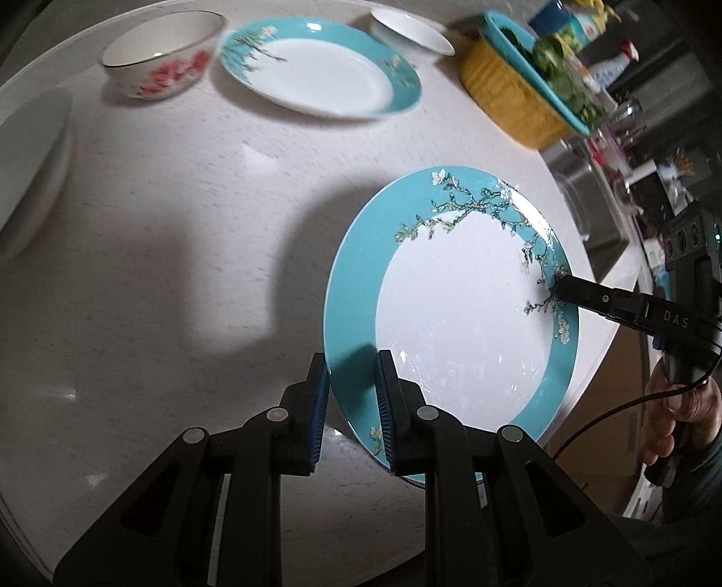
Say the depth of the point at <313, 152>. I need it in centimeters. Depth: 20.4 cm.
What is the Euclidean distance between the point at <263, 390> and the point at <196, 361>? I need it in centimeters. Somewhere around 4.4 cm.
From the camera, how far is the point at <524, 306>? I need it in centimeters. The depth is 16.8 cm.
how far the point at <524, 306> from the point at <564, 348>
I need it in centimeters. It's about 5.2 cm.
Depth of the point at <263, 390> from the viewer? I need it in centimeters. I'd say 15.2 cm.
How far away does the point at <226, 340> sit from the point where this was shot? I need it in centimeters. 15.0 cm from the camera.
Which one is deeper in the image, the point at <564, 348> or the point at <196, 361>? the point at <564, 348>
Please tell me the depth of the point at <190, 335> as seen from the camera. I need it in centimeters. Its depth is about 14.3 cm.
